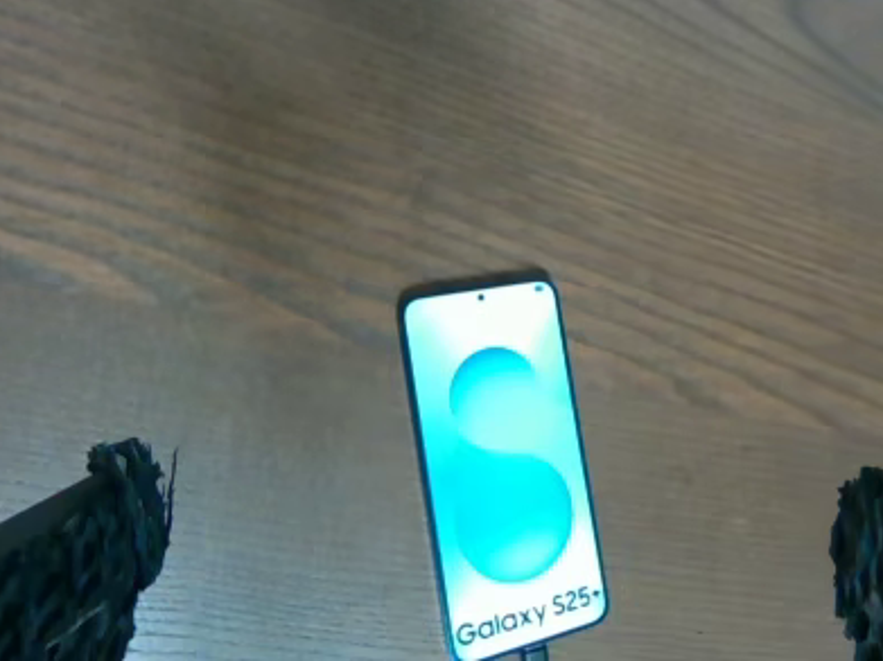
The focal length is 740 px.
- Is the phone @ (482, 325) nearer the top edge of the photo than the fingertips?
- yes
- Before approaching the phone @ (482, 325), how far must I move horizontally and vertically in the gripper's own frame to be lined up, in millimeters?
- left: 8 millimeters, then down: 99 millimeters
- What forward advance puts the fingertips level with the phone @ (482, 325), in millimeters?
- 208 millimeters
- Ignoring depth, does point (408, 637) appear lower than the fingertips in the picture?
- yes
